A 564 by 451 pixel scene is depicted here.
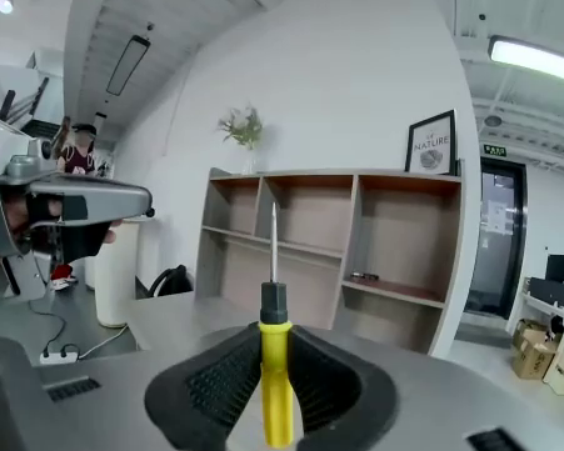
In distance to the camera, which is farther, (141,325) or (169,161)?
(169,161)

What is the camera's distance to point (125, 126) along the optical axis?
3009 mm

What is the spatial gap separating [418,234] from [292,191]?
1.564 ft

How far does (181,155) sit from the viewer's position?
4.217ft

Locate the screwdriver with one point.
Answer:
(276, 391)

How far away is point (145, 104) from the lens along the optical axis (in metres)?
2.309

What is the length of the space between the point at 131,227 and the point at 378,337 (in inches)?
57.94

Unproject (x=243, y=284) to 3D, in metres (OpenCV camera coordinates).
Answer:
(-0.181, 0.276, 0.843)

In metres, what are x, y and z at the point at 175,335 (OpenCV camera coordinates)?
(-0.364, 0.379, 0.532)

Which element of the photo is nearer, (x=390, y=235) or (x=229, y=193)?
(x=390, y=235)

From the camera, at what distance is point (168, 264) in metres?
1.253

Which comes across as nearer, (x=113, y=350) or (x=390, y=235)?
(x=390, y=235)

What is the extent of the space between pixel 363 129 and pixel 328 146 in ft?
0.468

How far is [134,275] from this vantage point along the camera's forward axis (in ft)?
3.563

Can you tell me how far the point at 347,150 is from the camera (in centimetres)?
63.7

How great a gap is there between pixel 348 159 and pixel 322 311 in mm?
555

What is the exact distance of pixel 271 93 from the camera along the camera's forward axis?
0.853 m

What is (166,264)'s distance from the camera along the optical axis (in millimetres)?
1265
